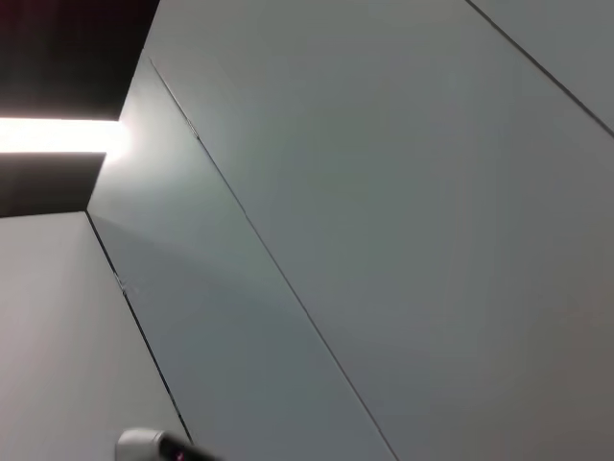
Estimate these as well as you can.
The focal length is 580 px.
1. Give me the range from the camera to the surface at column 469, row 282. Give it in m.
0.565m.
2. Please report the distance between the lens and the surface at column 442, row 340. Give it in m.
0.591m.
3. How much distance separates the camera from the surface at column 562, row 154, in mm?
496mm.
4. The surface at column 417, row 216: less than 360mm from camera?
No.
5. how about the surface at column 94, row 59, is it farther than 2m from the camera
Yes.
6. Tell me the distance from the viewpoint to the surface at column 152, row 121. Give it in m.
1.001m.
